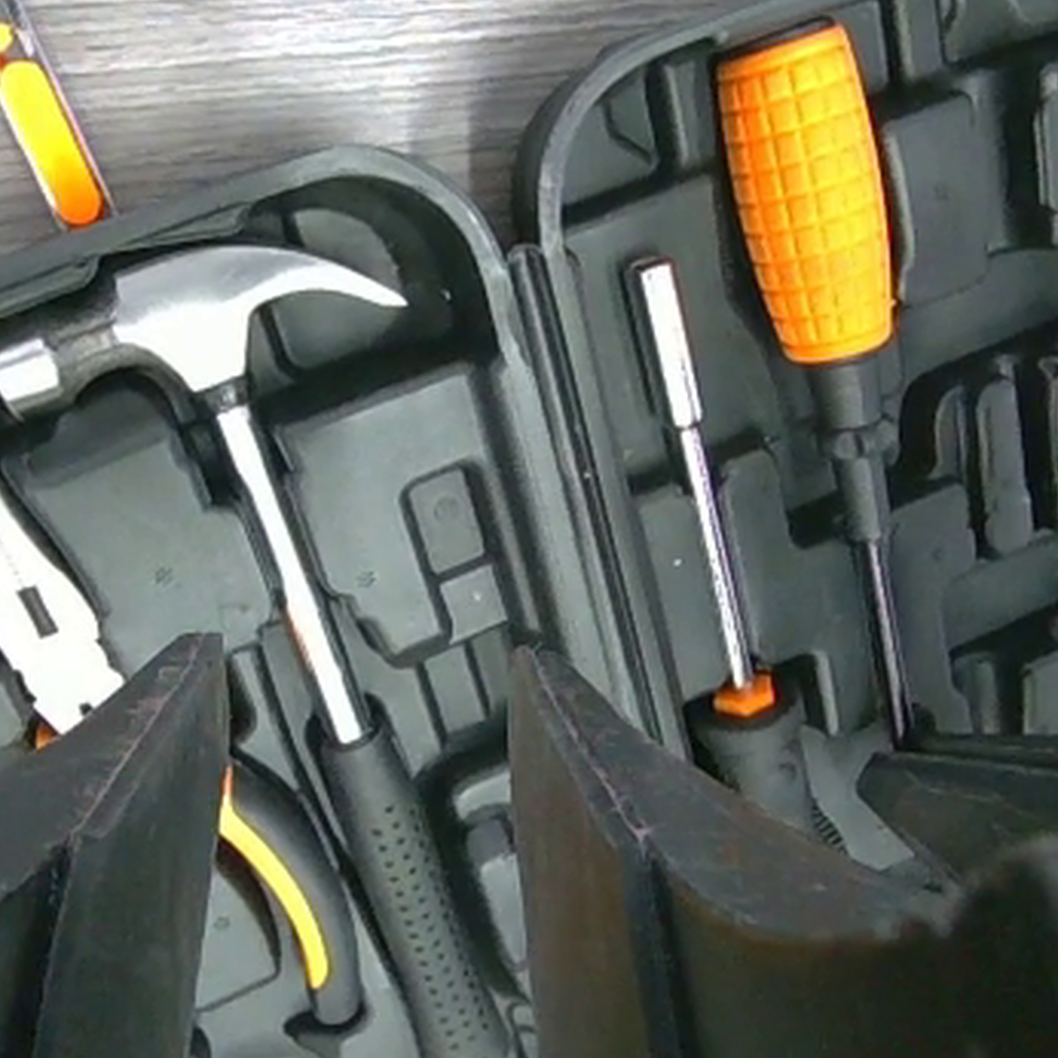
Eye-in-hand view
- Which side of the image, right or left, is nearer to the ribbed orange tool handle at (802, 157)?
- Right.
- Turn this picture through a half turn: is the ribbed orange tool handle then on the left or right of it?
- Left.
